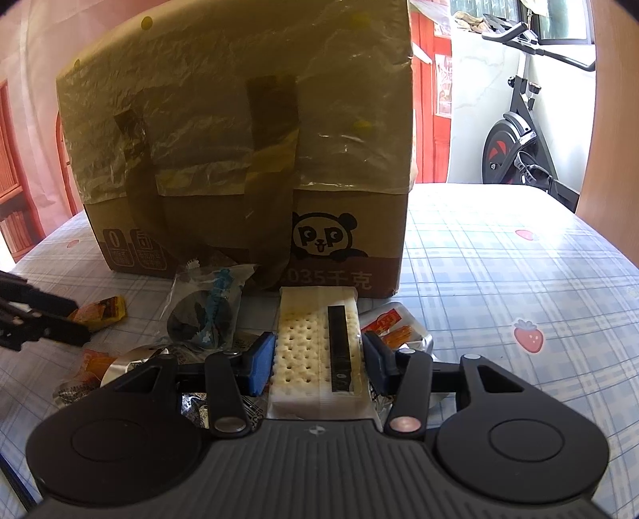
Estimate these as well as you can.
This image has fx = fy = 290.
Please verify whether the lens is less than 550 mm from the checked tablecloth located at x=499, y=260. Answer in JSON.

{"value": true}

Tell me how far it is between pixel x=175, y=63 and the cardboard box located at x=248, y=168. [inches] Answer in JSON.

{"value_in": 3.4}

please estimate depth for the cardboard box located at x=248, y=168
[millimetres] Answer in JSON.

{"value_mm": 173}

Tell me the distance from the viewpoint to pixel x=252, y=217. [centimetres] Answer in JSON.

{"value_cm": 19.1}

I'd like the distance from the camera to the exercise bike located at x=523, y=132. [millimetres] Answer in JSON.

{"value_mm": 897}

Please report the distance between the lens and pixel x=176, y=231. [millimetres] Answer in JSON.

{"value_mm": 215}

